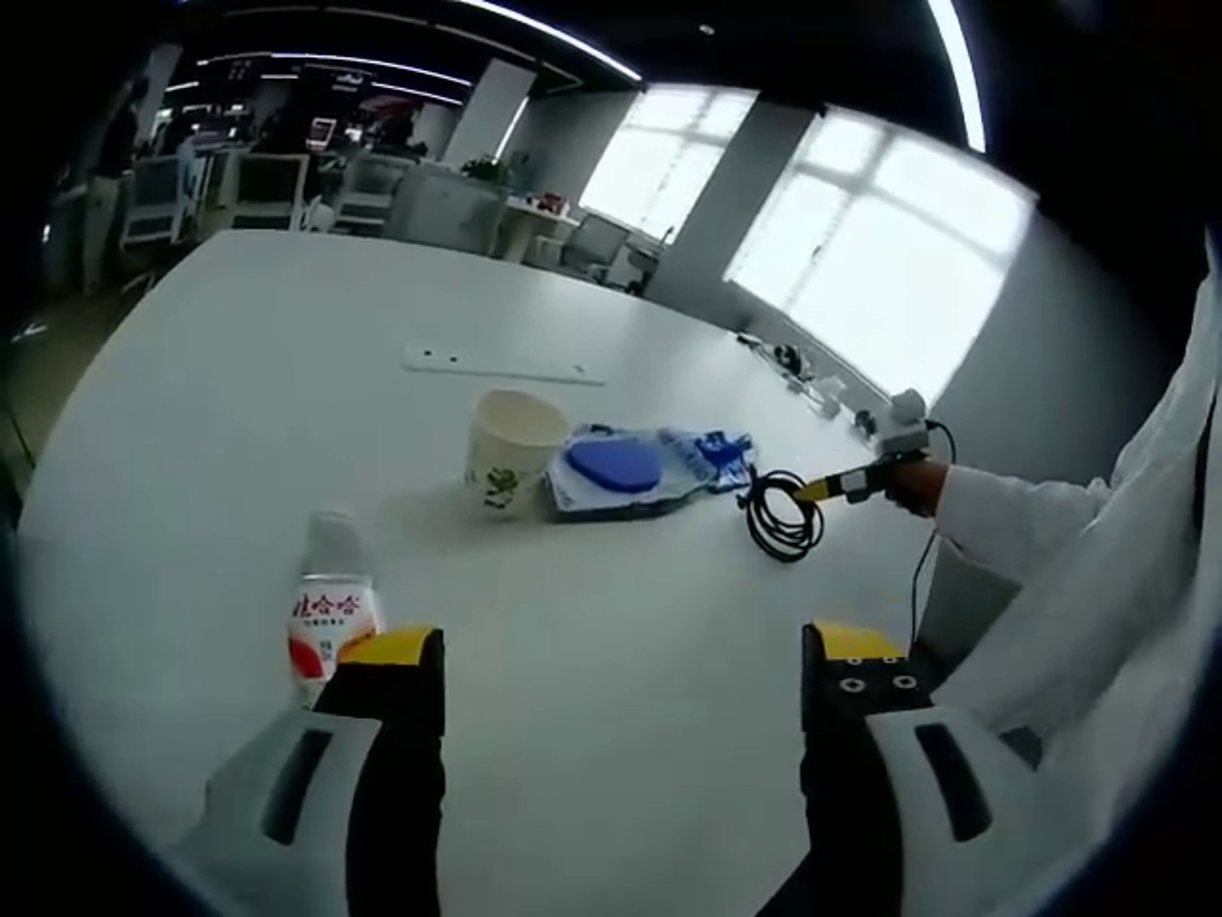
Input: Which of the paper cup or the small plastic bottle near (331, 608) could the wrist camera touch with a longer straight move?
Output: the paper cup
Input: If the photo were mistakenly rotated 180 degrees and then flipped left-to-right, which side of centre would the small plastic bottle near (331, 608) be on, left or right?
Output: left
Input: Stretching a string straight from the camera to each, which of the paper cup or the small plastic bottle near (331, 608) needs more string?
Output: the paper cup
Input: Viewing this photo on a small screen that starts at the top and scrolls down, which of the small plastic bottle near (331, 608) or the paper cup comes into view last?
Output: the small plastic bottle
